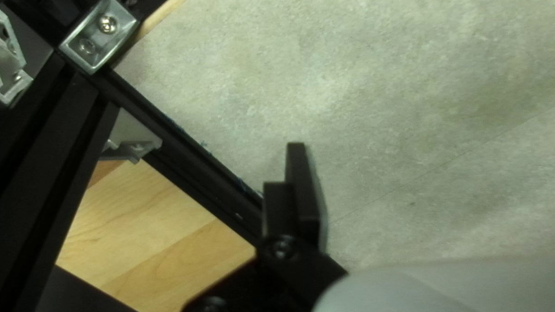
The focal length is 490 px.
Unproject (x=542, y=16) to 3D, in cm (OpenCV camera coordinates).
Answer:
(12.4, -6.6, 23.8)

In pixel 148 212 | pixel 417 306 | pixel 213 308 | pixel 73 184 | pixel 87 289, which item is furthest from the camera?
pixel 87 289

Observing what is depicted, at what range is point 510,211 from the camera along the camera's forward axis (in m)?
0.324

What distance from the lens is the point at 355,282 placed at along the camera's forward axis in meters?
0.080

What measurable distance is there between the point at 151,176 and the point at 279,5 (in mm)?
132

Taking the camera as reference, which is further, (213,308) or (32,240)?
(32,240)

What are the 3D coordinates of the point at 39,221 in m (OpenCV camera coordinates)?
(-0.082, 0.023, 0.164)

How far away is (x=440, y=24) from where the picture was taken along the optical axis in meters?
0.238

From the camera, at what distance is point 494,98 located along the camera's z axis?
0.876 feet

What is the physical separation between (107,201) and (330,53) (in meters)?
0.169

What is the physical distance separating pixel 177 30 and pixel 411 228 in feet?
0.657

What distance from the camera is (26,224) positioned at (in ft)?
0.522

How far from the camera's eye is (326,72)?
25.1 centimetres

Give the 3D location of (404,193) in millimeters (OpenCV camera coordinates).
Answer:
(78, 23, 309)

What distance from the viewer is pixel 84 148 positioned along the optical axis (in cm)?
20.0

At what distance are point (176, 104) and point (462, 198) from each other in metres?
0.186

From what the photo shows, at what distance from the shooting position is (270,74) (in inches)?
9.84

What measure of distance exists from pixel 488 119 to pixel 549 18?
59 millimetres

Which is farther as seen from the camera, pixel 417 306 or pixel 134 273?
pixel 134 273

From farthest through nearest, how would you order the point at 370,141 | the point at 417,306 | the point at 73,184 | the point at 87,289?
the point at 87,289 → the point at 370,141 → the point at 73,184 → the point at 417,306

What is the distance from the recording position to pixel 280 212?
12.7cm

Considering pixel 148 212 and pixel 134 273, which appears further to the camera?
pixel 134 273

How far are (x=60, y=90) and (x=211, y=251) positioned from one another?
17.1 centimetres
